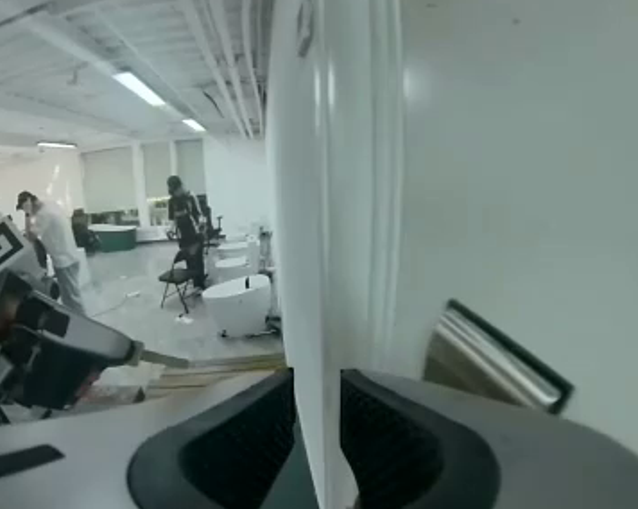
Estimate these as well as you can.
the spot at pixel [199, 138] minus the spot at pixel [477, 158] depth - 422.8 cm.
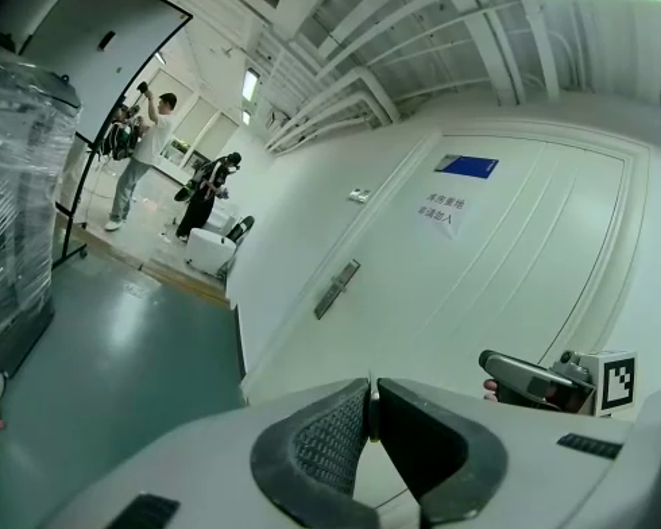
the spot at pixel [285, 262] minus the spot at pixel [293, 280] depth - 24.0 cm.
